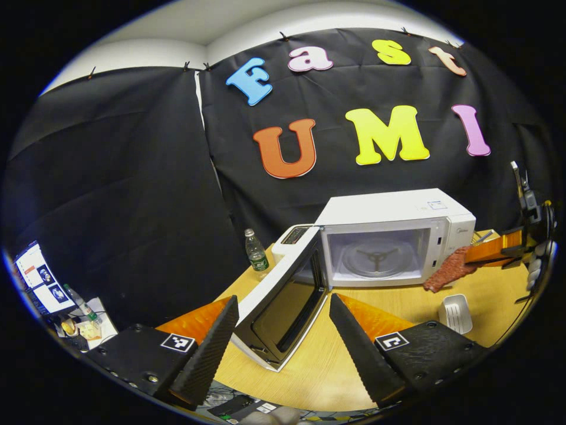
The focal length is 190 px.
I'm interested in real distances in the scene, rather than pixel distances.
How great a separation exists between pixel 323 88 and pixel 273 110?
10.50 inches

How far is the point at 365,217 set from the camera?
419 mm

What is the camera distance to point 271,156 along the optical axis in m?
0.84

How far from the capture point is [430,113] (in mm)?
531

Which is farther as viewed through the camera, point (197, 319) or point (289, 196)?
point (289, 196)

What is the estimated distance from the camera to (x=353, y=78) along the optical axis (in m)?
0.60

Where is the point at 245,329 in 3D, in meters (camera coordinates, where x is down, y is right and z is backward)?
(0.172, -0.050, -0.197)

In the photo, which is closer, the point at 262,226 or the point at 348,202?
the point at 348,202

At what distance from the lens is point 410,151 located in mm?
641

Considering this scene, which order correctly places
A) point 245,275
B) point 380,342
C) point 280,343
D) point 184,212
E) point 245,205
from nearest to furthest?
point 380,342 < point 280,343 < point 245,275 < point 184,212 < point 245,205

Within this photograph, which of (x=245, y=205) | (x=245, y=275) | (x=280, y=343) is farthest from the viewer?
(x=245, y=205)

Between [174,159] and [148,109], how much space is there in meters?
0.35

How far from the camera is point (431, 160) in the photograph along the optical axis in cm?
60.6

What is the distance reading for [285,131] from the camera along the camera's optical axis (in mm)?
790

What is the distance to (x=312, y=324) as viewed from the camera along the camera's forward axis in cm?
38.9

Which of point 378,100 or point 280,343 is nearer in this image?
point 280,343

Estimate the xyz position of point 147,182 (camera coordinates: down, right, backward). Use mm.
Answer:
(-156, -608, -673)

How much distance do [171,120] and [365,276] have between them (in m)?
1.09

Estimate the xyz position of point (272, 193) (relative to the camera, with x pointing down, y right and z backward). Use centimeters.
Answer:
(-10.4, -5.2, -89.6)

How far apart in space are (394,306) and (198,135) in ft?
3.63

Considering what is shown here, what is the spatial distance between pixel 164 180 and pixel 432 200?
1028 millimetres

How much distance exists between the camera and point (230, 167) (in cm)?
88.9

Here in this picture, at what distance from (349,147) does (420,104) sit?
17.72 inches
